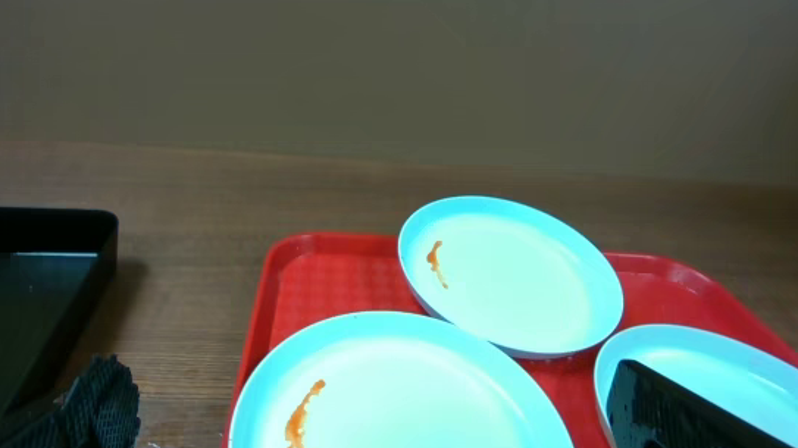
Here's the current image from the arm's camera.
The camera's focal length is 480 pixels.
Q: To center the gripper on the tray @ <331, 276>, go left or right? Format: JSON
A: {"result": "left"}
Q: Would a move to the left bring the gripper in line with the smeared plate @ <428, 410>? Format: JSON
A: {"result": false}
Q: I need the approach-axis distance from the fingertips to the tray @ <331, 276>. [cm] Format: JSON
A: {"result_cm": 26.7}
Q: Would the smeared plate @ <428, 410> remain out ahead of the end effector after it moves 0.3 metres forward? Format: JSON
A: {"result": false}
